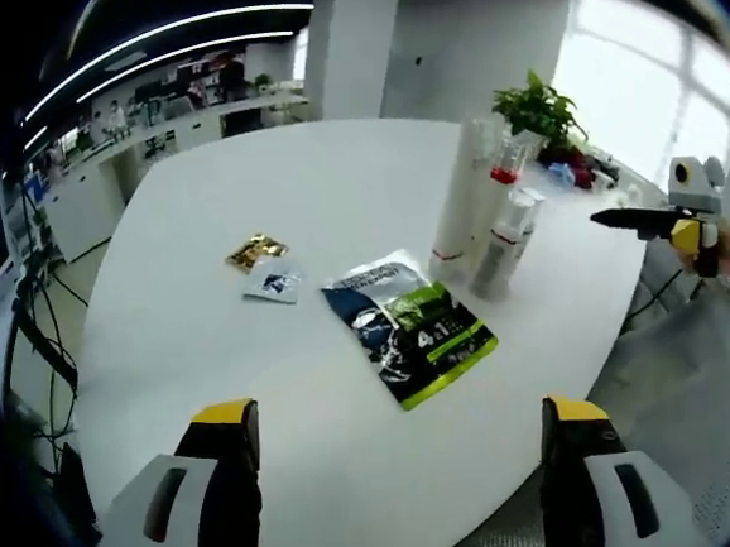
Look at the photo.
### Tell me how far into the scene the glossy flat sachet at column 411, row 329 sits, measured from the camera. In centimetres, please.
24.0

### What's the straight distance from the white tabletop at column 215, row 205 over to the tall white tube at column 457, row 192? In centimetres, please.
40.5

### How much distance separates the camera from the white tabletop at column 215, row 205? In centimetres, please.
41.6

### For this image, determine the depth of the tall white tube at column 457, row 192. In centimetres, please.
22.6

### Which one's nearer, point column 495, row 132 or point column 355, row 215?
point column 495, row 132

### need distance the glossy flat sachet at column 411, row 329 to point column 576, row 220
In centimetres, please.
56.9

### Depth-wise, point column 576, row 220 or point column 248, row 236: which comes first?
point column 248, row 236

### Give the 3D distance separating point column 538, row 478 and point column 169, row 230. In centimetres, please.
57.3

